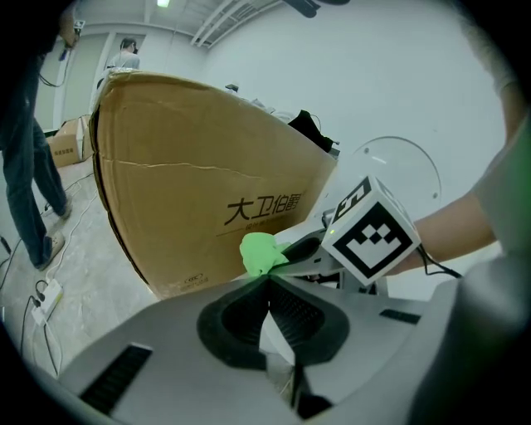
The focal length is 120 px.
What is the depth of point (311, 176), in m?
0.481
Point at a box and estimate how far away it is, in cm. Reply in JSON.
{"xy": [196, 168], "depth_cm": 18.6}
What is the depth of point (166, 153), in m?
0.138
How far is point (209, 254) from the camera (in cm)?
33.1
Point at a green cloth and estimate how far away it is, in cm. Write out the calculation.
Position in the image: (260, 251)
Edge pixels: (241, 254), (282, 254)
Size in pixels = 282 - 241 = 41 px
Physical size ≈ 6.4 cm
Depth = focal length × physical size / size in pixels = 120 × 6.4 / 41 = 18.7 cm
